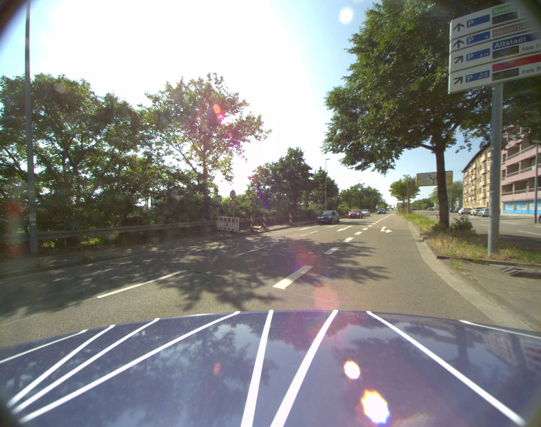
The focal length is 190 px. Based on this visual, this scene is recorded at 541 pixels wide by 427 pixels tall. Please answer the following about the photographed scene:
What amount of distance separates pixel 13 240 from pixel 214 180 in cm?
1245

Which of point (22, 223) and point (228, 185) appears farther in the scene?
point (228, 185)

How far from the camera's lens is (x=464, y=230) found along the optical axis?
32.0 ft

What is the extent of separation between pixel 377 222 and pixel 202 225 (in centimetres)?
1871

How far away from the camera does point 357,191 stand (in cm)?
6443

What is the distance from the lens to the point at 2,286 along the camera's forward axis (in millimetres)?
4711

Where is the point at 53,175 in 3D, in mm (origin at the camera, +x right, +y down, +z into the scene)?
(-9925, -1854, 8664)

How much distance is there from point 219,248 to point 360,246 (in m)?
6.57

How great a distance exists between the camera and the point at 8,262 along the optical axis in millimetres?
6133

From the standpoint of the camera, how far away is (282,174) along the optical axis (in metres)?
25.6

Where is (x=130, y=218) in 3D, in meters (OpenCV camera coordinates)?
(-8.36, 0.18, 11.29)

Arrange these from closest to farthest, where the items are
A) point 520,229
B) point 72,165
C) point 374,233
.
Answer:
1. point 72,165
2. point 374,233
3. point 520,229

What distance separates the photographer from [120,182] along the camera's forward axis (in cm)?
1015

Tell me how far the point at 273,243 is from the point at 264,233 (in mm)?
4331

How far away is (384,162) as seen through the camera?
1401cm

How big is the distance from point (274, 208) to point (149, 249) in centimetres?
1630

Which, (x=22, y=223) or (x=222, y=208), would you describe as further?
(x=222, y=208)

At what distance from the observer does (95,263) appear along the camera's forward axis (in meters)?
6.44

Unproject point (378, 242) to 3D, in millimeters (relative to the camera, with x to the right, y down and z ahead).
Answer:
(5330, 1357, 9500)

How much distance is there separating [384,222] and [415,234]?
36.2 ft

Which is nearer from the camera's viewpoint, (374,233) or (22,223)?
(22,223)

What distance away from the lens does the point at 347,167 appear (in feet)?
45.7

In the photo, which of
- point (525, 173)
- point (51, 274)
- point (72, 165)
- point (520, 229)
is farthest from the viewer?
point (525, 173)
